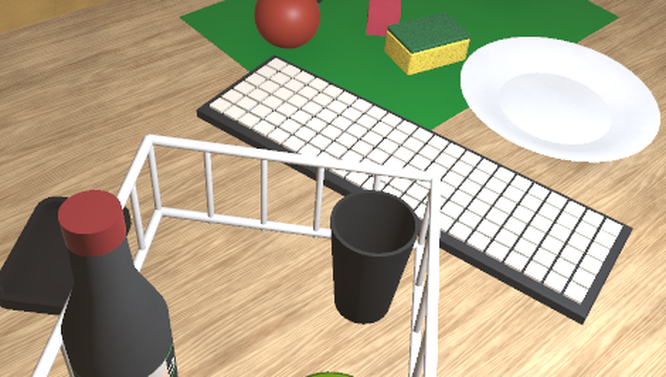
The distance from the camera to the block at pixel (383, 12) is 35.2 inches.
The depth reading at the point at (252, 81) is 31.7 inches.
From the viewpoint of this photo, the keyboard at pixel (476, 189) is 27.9 inches away.
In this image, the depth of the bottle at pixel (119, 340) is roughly 16.2 inches.
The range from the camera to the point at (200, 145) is 24.1 inches.
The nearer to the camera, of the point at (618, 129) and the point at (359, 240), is the point at (359, 240).
